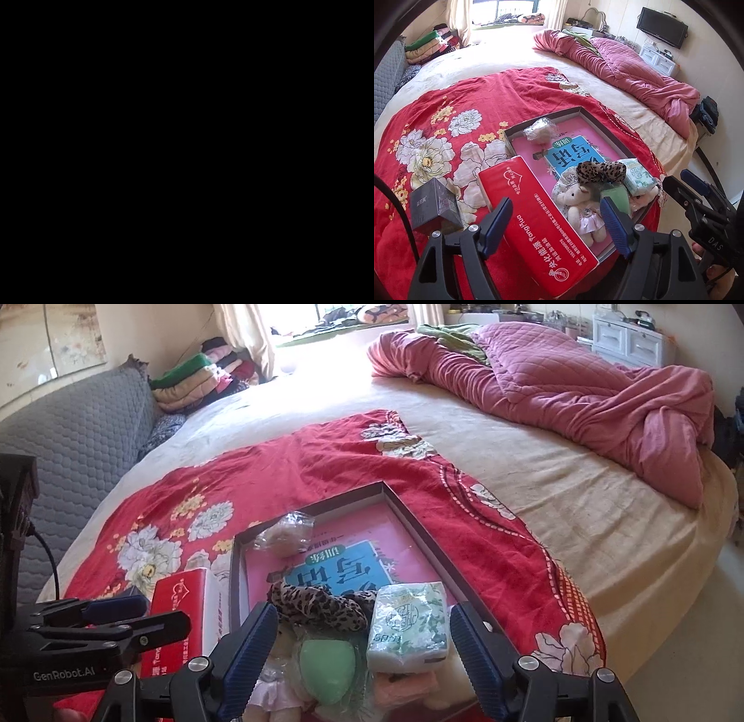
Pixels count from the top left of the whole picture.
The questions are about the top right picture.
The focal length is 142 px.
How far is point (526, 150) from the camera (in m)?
0.293
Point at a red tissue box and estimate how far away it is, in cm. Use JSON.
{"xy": [522, 203], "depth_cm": 15.4}
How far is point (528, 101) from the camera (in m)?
0.403
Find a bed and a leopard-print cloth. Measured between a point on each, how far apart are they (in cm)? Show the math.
Bed: pixel (512, 58), depth: about 65.9 cm
Leopard-print cloth: pixel (600, 171), depth: about 20.1 cm
Gap in the image plane: about 72.4 cm
Depth gap = 65.9 - 20.1 = 45.8 cm
Straight-line distance = sqrt(gap in the image plane^2 + depth gap^2) = sqrt(72.4^2 + 45.8^2) = 85.7 cm
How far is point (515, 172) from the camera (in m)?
0.174
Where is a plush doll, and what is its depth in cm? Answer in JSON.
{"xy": [582, 207], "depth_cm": 20.6}
